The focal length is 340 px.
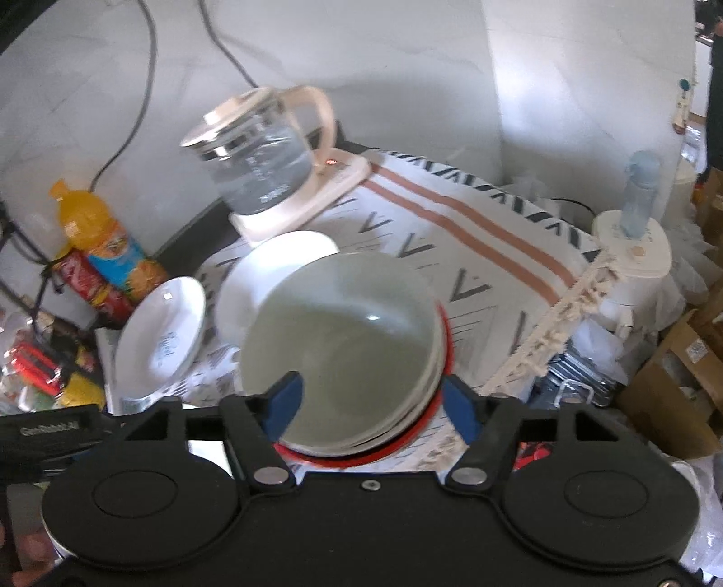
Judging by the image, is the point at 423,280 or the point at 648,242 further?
the point at 648,242

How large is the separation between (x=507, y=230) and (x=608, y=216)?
494 mm

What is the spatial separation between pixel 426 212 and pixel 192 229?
0.413 m

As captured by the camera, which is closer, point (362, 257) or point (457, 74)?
point (362, 257)

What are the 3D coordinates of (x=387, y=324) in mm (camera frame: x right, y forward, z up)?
(13, 264, -20)

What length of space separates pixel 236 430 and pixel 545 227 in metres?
0.384

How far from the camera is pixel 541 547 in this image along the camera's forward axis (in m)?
0.036

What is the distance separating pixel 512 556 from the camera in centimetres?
3.6

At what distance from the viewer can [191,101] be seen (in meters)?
0.431

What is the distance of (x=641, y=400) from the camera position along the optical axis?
58.2 centimetres

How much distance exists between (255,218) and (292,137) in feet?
0.427

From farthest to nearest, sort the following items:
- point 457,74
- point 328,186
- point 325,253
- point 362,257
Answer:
point 457,74, point 328,186, point 325,253, point 362,257

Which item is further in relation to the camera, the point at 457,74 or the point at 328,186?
the point at 457,74

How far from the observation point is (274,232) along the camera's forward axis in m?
0.464

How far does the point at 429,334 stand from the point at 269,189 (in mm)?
328

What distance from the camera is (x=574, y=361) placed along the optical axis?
2.342 ft

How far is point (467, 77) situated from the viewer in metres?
0.747

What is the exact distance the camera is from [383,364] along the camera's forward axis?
25.5 cm

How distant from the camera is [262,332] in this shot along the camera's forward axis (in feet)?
0.864

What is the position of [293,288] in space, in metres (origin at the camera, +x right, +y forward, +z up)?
(-0.063, 0.274, 0.009)

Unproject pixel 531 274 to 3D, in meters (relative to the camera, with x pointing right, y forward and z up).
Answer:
(0.169, 0.327, 0.026)

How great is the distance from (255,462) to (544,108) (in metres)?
1.038

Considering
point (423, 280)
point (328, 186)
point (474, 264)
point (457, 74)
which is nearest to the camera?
point (423, 280)
